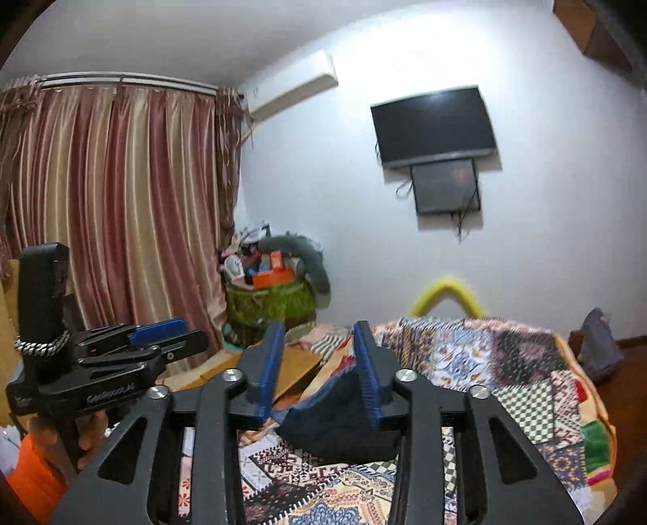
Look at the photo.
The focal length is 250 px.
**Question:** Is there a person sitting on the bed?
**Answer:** No, nobody is sitting on the bed.

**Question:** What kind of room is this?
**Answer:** It looks like a bedroom.

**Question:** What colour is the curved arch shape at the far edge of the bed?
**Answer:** The curved arch shape is yellow.

**Question:** Roughly how far is the spot at pixel x=320, y=398 from the spot at x=269, y=376 in the actual scene?
**Answer:** 58.2 cm

